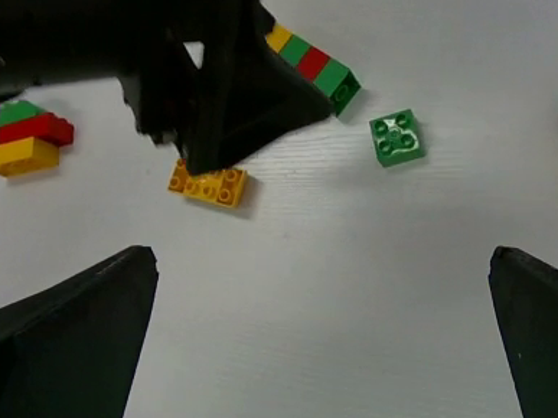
greater camera distance (the spot at pixel (525, 166), the spot at pixel (377, 29)): spot at pixel (377, 29)
the spot at pixel (387, 137)–the spot at pixel (328, 0) distance (m): 0.143
camera range to the spot at pixel (28, 251) (m): 0.532
extra camera distance the spot at pixel (328, 0) compared to the spot at pixel (387, 137) (m): 0.064
the spot at pixel (545, 26) camera range (m): 0.384
the spot at pixel (401, 134) distance to camera (m): 0.391
the spot at pixel (377, 29) distance from the spot at pixel (545, 26) (m): 0.125
